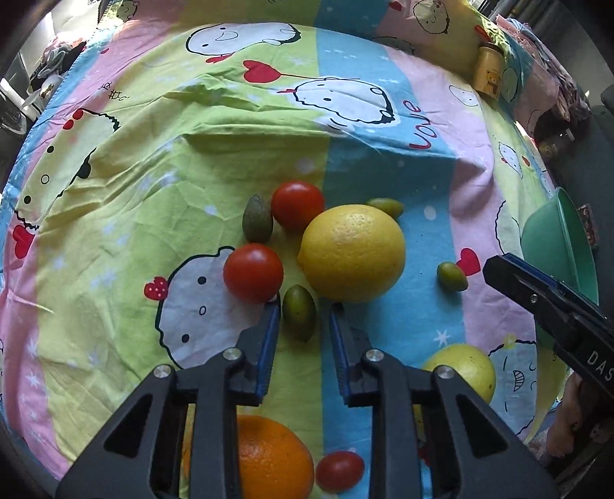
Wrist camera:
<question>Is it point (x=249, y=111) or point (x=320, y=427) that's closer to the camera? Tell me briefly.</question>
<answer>I'd say point (x=320, y=427).</answer>
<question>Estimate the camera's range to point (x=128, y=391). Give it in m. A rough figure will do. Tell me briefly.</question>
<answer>0.08 m from the camera.</answer>
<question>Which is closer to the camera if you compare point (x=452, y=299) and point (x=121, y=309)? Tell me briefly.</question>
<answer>Point (x=121, y=309).</answer>
